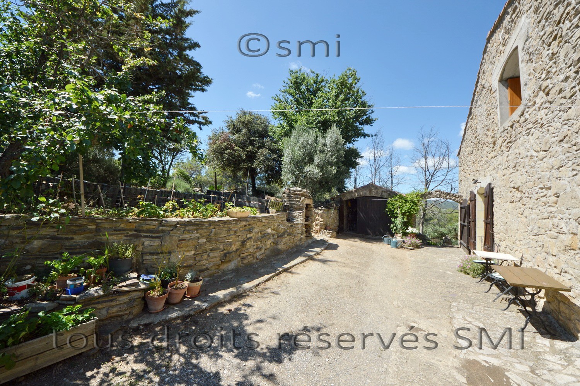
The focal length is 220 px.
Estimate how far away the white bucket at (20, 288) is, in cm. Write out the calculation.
Opposite edges: (7, 281), (34, 281)
Physical size ≈ 30.2 cm
Size in pixels = 34 - 7 = 27 px
Distance = focal length * physical size / size in pixels = 220 * 30.2 / 27 = 246.1 cm
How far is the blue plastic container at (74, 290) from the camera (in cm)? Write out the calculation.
Opposite edges: (65, 292), (84, 289)
Physical size ≈ 22.3 cm
Size in pixels = sqrt((84 - 65)^2 + (292 - 289)^2) = 19 px
Distance = focal length * physical size / size in pixels = 220 * 22.3 / 19 = 258.2 cm
